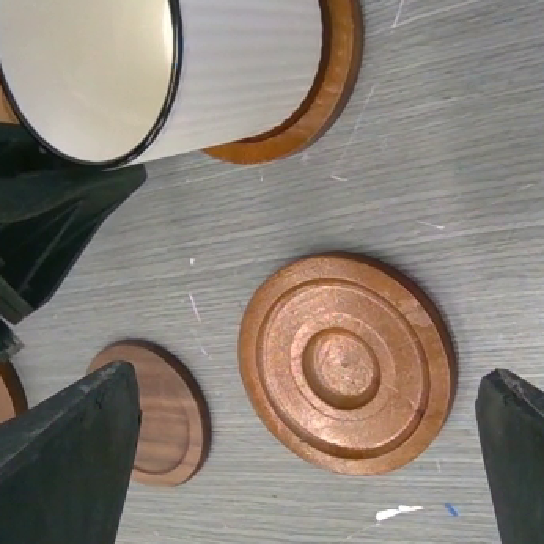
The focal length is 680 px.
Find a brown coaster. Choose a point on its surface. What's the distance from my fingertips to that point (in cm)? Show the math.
Where the fingertips would meet: pixel (306, 380), depth ≈ 14.9 cm
Brown coaster: pixel (349, 371), depth ≈ 32.4 cm
Forward = object depth − fingertip depth = 32.4 − 14.9 = 17.5 cm
Right of the fingertips ≈ 1.7 cm
Down from the fingertips ≈ 1.7 cm
Distance = √(forward² + right² + down²) = √(17.5² + 1.7² + 1.7²) = 17.7 cm
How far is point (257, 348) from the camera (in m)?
0.34
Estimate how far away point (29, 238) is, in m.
0.27
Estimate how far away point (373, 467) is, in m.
0.33
